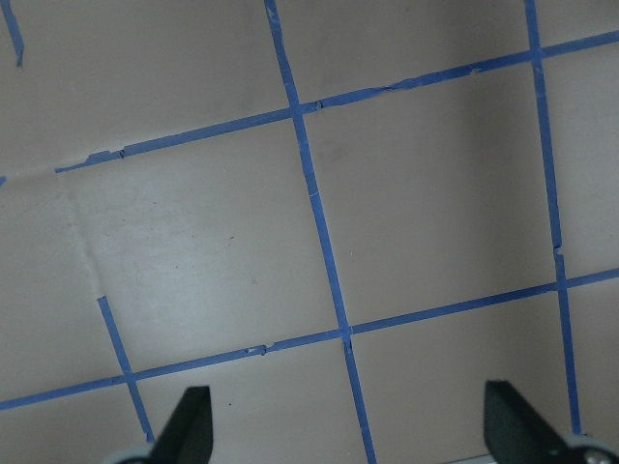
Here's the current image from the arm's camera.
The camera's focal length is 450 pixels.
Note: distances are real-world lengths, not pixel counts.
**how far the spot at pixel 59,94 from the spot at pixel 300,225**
roughly 26.8 centimetres

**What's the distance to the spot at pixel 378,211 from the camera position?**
roughly 46.4 centimetres

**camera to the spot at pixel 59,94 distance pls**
roughly 43.5 centimetres

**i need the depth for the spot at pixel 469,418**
roughly 51.8 centimetres

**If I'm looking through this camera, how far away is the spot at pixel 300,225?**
roughly 46.6 centimetres

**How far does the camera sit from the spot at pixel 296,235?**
roughly 46.9 centimetres

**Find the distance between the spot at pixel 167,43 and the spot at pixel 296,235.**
roughly 22.3 centimetres

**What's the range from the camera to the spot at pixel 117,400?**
roughly 50.9 centimetres

